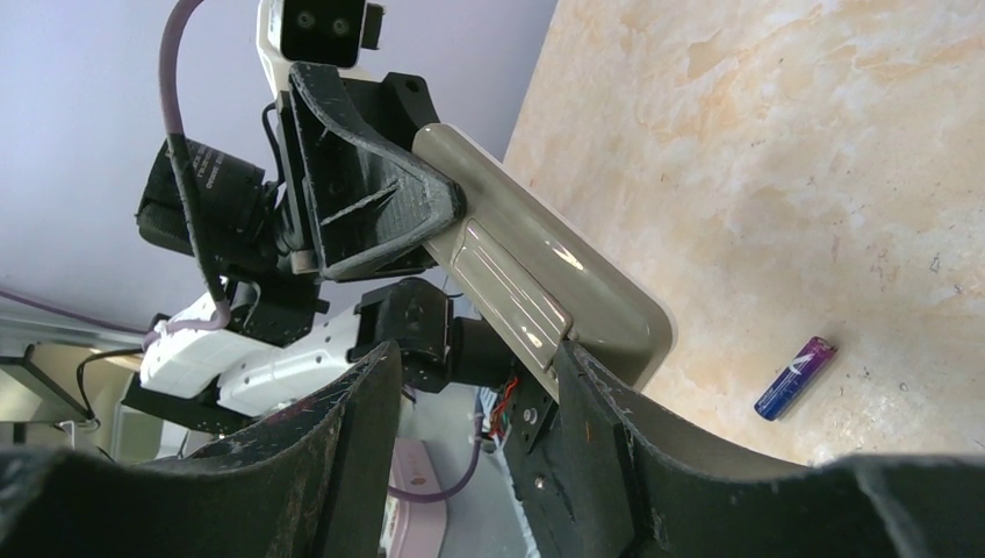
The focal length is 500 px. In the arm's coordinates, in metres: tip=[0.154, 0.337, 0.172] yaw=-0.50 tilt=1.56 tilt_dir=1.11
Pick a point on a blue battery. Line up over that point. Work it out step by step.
Blue battery: pixel (815, 355)
Spot straight below the gripper: (843, 431)
Error right in the image ≈ 0.008 m (measured in the arm's xy plane; from this camera angle, the point appears left of the landing spot)
Error up in the image ≈ 0.028 m
Image right, in the arm's axes = (cos(yaw), sin(yaw)) = (cos(-0.50), sin(-0.50)) = (0.878, -0.479)
Image up, in the arm's axes = (-sin(yaw), cos(yaw)) = (0.479, 0.878)
Move = error right × image right + error up × image up = 0.008 × (0.878, -0.479) + 0.028 × (0.479, 0.878) = (0.020, 0.021) m
Goal = tip + move = (0.154, 0.337) + (0.020, 0.021) = (0.174, 0.358) m
Length of the move = √(0.020² + 0.021²) = 0.029 m
Lined up already (within 0.02 m)? 0.029 ≥ 0.02, so no
